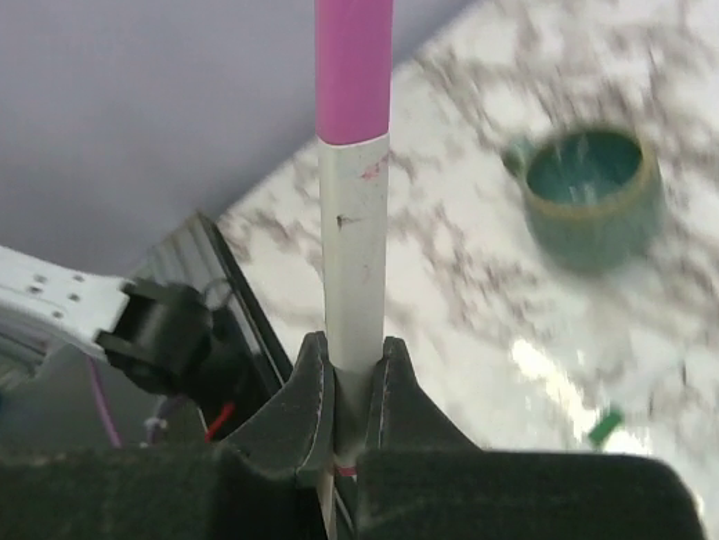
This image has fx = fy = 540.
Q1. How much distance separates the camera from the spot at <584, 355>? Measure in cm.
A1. 40.6 centimeters, roughly.

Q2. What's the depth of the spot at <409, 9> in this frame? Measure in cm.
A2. Its depth is about 72.4 centimeters.

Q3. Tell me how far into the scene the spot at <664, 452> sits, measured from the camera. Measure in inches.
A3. Estimated at 13.6 inches.

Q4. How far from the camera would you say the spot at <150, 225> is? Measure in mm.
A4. Maybe 743 millimeters.

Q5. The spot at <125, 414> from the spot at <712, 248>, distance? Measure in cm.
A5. Just about 60.0 centimeters.

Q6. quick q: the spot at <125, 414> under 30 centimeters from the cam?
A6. Nope

